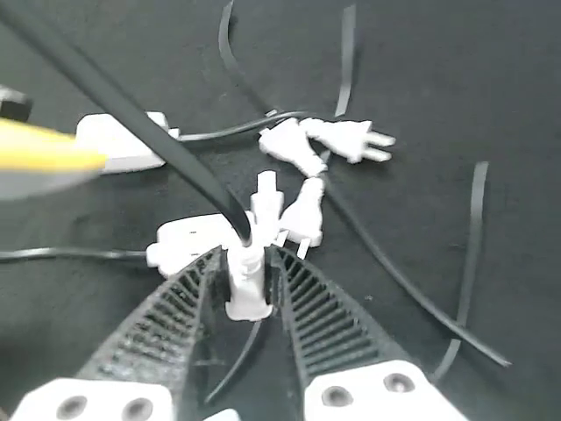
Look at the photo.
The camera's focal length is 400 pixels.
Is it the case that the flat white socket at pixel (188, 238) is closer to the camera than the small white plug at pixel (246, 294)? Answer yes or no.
no
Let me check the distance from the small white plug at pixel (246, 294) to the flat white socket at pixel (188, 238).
8.6 cm
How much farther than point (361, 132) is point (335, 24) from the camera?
6.4 cm
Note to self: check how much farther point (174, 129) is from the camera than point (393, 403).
18.2 cm
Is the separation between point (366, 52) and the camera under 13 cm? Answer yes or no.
no
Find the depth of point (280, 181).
23.5 cm
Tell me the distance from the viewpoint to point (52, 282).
21.6 cm
